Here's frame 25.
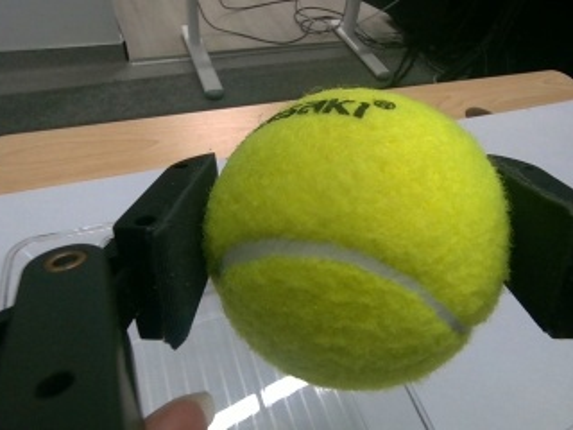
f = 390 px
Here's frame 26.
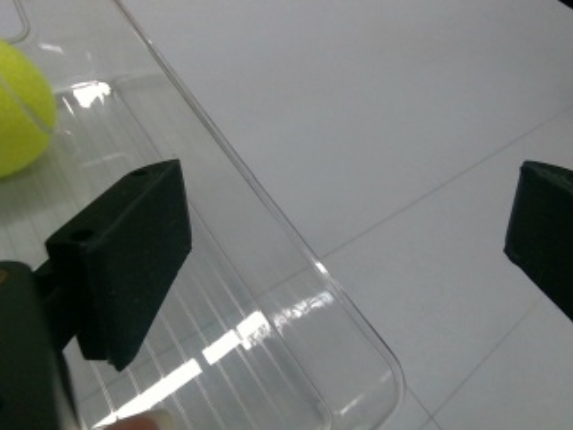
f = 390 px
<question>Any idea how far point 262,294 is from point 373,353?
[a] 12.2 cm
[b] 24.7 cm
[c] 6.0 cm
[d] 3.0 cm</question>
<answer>[c]</answer>
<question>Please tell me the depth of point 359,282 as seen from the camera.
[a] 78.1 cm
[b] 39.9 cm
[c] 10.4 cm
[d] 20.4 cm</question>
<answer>[d]</answer>
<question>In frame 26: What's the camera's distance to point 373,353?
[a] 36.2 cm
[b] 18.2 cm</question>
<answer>[b]</answer>
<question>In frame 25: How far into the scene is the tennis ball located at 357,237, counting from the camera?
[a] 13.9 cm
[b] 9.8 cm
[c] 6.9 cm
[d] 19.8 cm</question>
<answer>[c]</answer>
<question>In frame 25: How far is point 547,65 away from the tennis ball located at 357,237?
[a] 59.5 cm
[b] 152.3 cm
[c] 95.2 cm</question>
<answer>[b]</answer>
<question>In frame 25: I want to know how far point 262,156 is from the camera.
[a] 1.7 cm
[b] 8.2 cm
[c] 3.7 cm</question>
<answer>[b]</answer>
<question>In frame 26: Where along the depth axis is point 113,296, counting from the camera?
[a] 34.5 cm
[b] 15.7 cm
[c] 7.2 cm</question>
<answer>[c]</answer>
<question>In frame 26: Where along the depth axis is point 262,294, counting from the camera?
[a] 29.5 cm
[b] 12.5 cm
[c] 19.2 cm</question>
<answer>[c]</answer>
